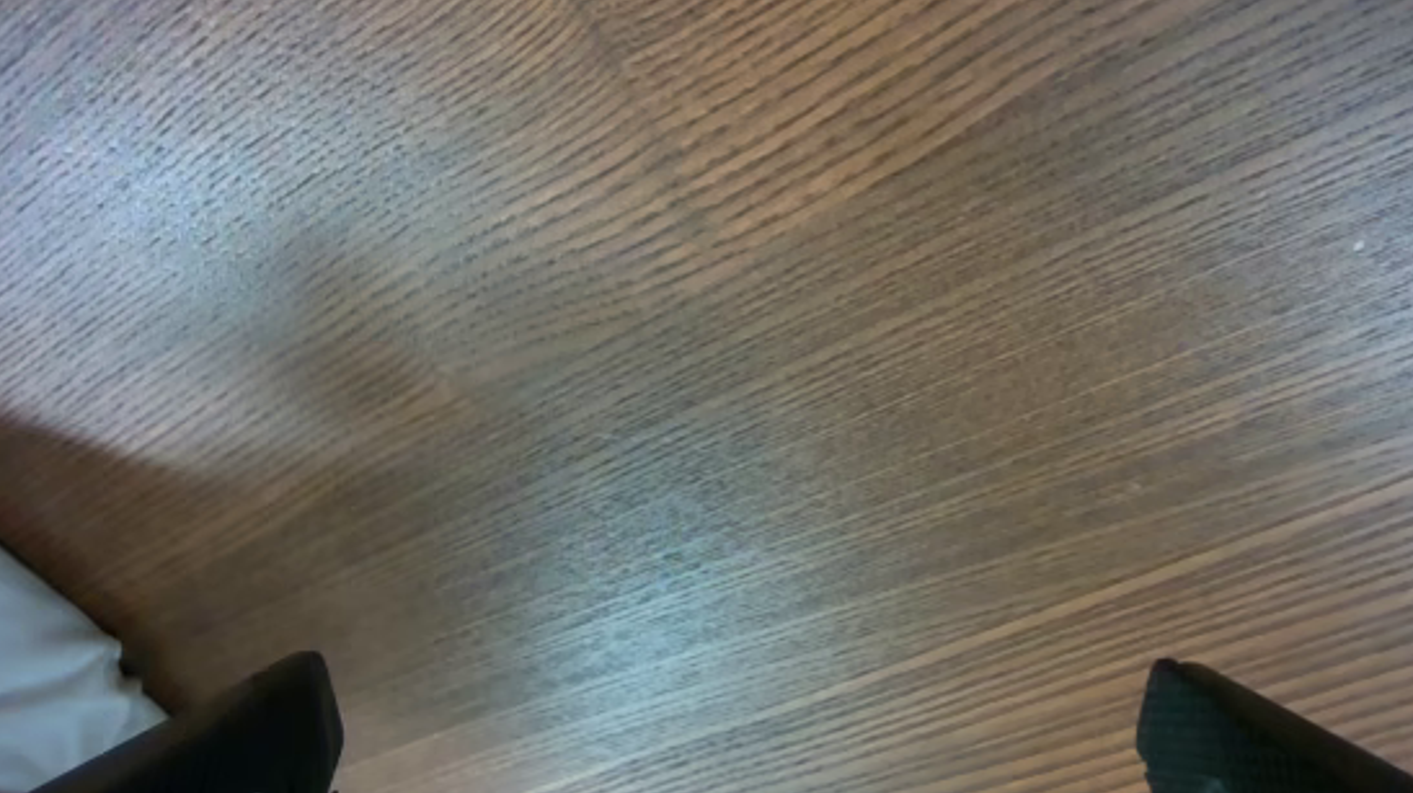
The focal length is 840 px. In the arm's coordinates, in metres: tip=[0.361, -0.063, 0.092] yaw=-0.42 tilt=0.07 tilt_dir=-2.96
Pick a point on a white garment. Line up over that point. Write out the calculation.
White garment: at (37, 701)
Going straight down, the gripper lands at: (786, 339)
Gap right in the image ~ -0.217 m
Gap up in the image ~ -0.117 m
Image right, in the arm's axes = (cos(yaw), sin(yaw)) = (cos(-0.42), sin(-0.42)) = (0.913, -0.408)
Image up, in the arm's axes = (-sin(yaw), cos(yaw)) = (0.408, 0.913)
Move = gap right * image right + gap up * image up = -0.217 * (0.913, -0.408) + (-0.117) * (0.408, 0.913) = (-0.246, -0.018) m
Goal = tip + move = (0.361, -0.063) + (-0.246, -0.018) = (0.115, -0.081) m
Distance to move = sqrt((-0.246)**2 + (-0.018)**2) = 0.247 m
Lined up before moving (within 0.02 m)? 0.247 >= 0.02, so no
